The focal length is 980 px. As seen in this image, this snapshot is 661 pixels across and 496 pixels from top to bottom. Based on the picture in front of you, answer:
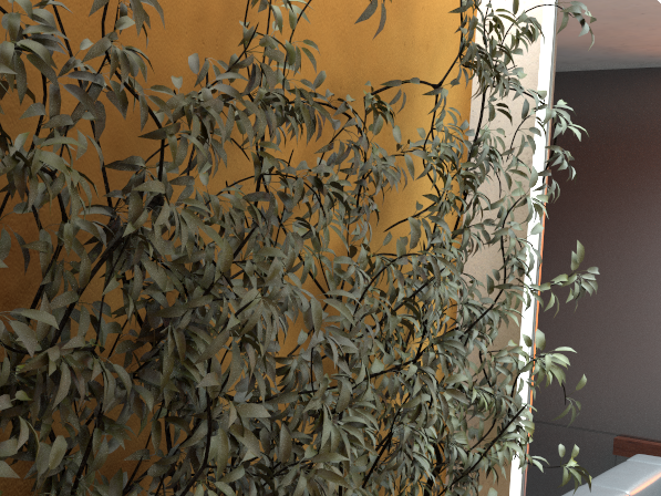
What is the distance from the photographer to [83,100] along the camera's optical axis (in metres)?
1.66

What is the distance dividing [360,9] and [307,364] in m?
1.18

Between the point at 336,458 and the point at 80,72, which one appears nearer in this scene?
the point at 80,72

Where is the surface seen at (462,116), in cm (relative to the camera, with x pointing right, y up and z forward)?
(48, 48, 361)

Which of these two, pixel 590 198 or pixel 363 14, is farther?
pixel 590 198

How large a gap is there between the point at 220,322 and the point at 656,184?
5.16m

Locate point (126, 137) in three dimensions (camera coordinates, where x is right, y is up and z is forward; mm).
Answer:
(-450, 243, 2149)

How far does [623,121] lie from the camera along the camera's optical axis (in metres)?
6.57

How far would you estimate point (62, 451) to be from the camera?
1.43 m

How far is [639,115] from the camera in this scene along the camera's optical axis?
21.4ft

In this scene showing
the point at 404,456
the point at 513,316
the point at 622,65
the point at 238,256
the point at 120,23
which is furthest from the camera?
the point at 622,65

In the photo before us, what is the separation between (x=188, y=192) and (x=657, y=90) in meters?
5.14

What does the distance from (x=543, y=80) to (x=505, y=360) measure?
1025 millimetres

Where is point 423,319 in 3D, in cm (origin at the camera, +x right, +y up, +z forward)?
(27, -21, 285)

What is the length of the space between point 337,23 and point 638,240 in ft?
13.7

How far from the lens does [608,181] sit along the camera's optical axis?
661 centimetres

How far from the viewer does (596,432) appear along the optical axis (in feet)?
21.7

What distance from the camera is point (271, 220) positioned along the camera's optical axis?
7.31ft

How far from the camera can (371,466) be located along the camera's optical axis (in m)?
2.39

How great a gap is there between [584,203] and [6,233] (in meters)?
5.49

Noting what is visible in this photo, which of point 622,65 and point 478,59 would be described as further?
point 622,65

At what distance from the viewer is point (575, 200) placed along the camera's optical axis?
6722 millimetres

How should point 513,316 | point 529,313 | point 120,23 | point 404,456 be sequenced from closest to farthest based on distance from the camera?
1. point 120,23
2. point 404,456
3. point 513,316
4. point 529,313
